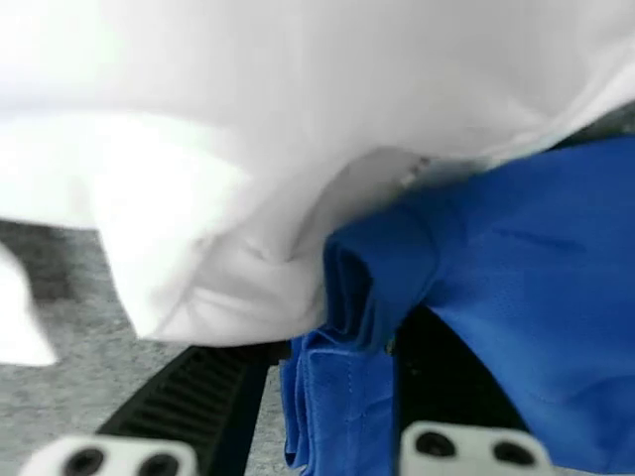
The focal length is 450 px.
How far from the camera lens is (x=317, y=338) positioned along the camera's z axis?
114 mm

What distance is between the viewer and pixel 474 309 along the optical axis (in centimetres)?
11.5

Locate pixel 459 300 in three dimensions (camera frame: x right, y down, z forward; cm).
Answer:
(3.9, 1.7, 11.4)

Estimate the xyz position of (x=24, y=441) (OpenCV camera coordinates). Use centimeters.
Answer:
(-9.5, 7.0, 15.2)

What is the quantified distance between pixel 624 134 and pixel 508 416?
63mm

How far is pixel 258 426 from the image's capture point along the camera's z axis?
16.8 cm

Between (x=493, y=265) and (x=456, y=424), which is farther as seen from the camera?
(x=493, y=265)

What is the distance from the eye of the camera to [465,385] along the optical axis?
9.0 cm

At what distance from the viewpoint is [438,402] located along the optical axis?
0.086m

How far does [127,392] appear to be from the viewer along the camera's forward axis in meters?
0.141

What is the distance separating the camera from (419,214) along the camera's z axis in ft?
0.326

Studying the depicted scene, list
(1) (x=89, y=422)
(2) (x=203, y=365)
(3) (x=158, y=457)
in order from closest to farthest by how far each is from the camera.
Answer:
1. (3) (x=158, y=457)
2. (2) (x=203, y=365)
3. (1) (x=89, y=422)

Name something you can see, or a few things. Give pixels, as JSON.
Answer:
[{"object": "blue shirt", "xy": [517, 297]}]

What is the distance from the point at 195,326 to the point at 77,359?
1.85 inches

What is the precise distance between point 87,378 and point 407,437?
0.326 ft

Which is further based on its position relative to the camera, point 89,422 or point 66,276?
point 89,422

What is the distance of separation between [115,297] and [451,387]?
3.17 inches

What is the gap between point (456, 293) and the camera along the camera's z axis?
0.113m
